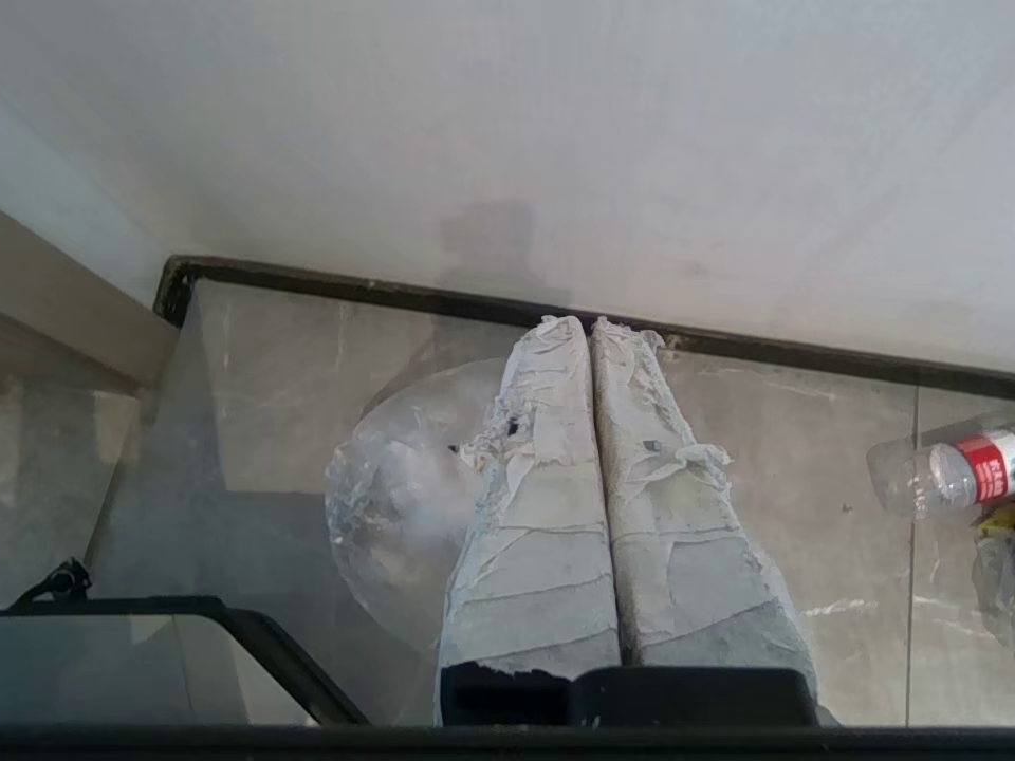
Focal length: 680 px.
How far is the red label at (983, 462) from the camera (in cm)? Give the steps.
Real size ≈ 6.0 cm
Opposite edges: (974, 437), (997, 497)
Size in the image = √((997 - 974)² + (497 - 437)²) = 64 px
Depth = focal length · real size / size in the image = 680 · 6.0 / 64 = 63.8 cm
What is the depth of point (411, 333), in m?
0.76
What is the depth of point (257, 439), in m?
0.73
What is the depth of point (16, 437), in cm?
73.5
